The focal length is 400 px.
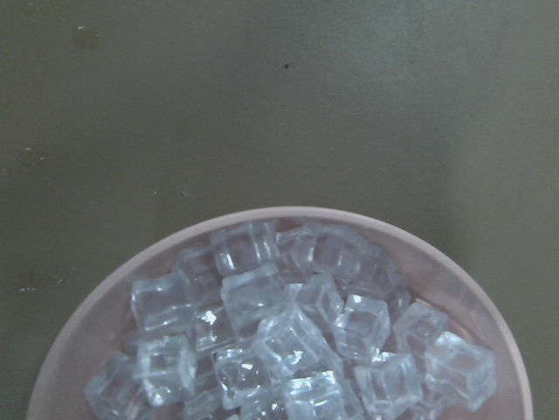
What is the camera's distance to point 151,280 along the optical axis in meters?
0.179

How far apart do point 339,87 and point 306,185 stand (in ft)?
0.199

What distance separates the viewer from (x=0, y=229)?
0.234 meters

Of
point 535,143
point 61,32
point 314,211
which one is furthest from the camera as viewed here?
point 535,143

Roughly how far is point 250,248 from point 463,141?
0.152 metres

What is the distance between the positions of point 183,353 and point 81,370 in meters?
0.043

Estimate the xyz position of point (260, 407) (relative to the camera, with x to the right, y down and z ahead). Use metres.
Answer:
(-0.009, 0.092, 0.188)

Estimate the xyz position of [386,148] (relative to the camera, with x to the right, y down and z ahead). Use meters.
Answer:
(0.064, -0.037, 0.244)

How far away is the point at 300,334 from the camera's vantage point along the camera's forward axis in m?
0.185

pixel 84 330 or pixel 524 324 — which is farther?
pixel 524 324

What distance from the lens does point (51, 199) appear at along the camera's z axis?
23.5 cm

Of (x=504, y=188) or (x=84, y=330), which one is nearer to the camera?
(x=84, y=330)

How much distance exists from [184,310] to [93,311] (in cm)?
4.5

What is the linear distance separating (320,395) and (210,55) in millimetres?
187

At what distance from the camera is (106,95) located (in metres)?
0.229

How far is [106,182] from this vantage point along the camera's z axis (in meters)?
0.235

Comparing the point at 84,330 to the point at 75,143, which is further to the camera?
the point at 75,143

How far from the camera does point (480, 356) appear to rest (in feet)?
0.578

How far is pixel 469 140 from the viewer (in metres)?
0.248

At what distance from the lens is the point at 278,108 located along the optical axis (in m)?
0.237

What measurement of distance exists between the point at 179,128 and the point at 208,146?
0.019 metres

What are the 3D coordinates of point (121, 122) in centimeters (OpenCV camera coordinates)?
(-9.1, -4.9, 23.2)

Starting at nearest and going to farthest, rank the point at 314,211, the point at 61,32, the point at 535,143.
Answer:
the point at 314,211 → the point at 61,32 → the point at 535,143
